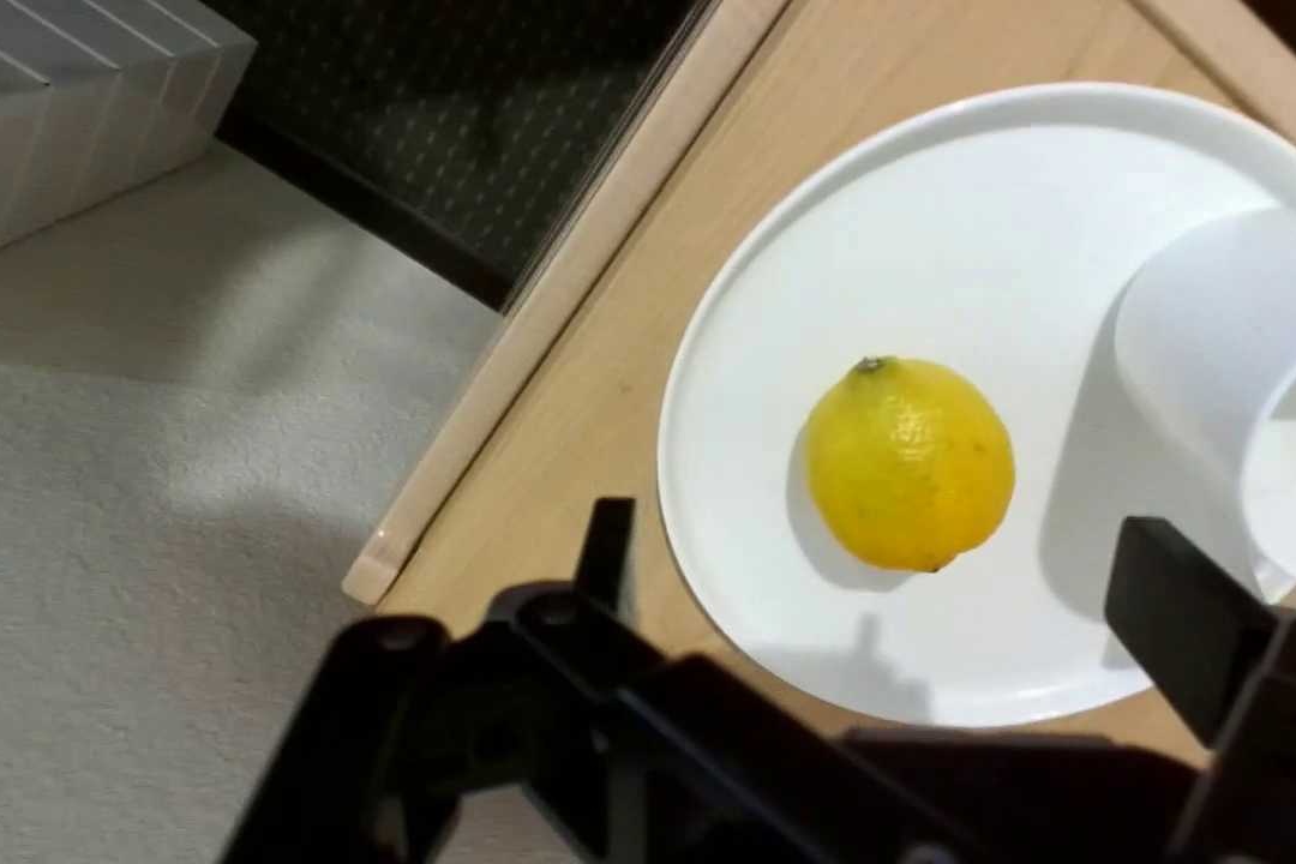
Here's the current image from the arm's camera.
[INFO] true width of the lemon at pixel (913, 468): 7 cm
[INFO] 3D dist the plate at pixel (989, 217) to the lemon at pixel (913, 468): 9 cm
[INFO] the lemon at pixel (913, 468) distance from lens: 27 cm
